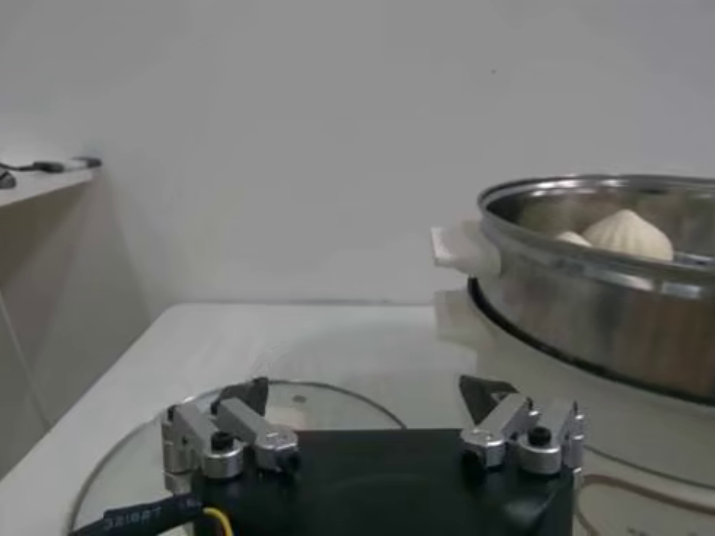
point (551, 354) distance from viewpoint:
296 millimeters
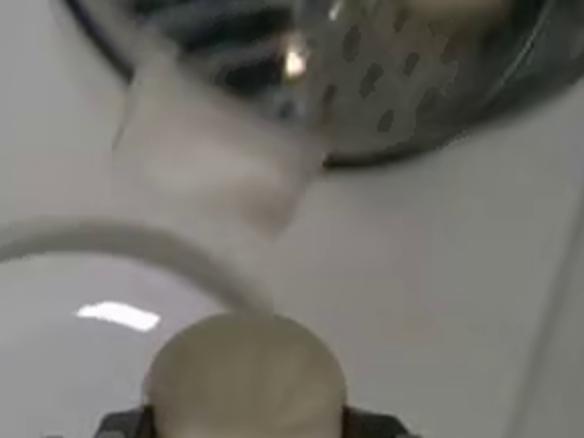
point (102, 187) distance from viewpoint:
453 millimeters
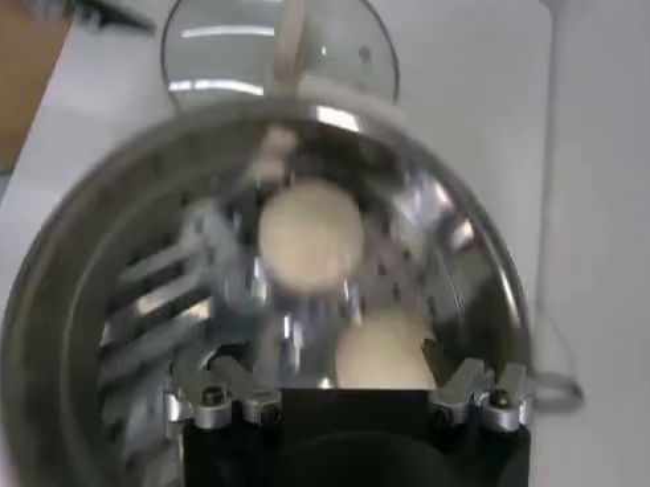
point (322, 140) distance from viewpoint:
289 millimeters
